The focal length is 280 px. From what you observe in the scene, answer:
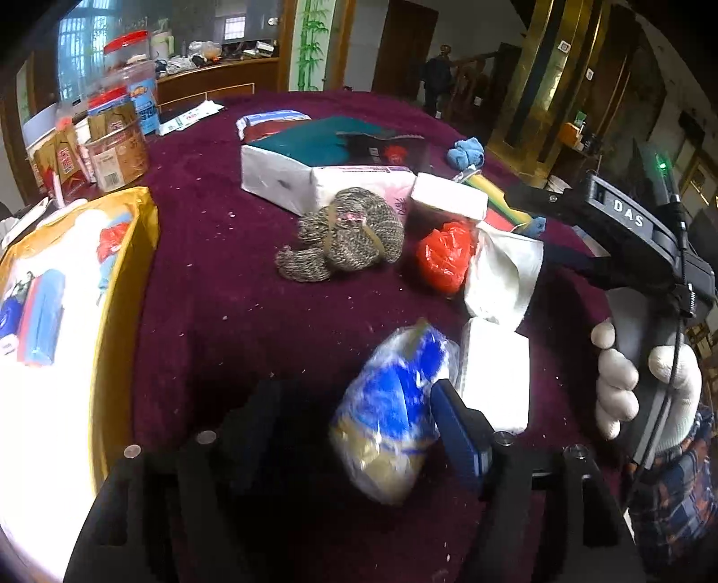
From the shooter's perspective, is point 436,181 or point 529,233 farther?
point 529,233

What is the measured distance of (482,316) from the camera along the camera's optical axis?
0.558 ft

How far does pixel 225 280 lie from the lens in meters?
0.174

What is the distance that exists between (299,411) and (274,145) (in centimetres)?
20.4

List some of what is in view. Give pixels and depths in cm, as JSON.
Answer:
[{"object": "yellow tray", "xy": [130, 287], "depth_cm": 13.3}, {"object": "white cloth", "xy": [503, 278], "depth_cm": 17.7}, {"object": "teal box", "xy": [314, 144], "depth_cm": 20.5}, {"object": "red plastic bag", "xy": [444, 256], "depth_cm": 16.2}]

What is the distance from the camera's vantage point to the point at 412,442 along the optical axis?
96 millimetres

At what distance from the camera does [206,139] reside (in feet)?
1.040

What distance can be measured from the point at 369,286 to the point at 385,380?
0.302 feet

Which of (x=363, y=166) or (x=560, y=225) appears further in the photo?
(x=560, y=225)

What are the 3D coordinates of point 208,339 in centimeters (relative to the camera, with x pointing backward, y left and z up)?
(-14.7, 8.6, -1.8)

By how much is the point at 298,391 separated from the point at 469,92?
3548mm

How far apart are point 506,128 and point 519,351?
2282 millimetres

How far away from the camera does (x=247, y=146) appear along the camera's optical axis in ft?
0.644

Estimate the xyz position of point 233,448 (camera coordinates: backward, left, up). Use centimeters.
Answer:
(-6.4, 3.3, -3.8)

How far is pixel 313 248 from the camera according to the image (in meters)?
0.161

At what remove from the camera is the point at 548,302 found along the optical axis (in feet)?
0.693

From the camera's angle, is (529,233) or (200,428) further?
(529,233)

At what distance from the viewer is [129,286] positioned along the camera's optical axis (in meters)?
0.130
